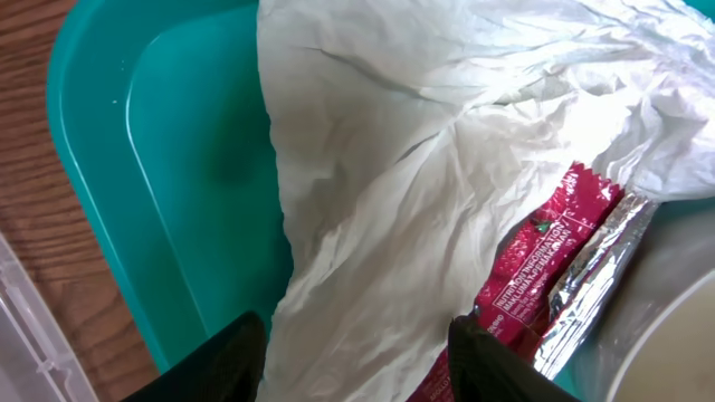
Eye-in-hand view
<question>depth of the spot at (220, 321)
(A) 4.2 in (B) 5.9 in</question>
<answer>B</answer>
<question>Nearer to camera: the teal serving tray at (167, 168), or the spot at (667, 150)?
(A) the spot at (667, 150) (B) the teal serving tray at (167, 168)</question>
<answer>A</answer>
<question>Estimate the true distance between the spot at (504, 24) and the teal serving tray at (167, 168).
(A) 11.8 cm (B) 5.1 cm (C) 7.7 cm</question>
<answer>A</answer>
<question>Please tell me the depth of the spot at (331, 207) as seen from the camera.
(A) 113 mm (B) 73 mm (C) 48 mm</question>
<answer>A</answer>
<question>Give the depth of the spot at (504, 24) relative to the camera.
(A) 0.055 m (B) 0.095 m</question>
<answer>B</answer>
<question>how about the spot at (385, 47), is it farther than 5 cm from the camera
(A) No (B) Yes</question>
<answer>B</answer>
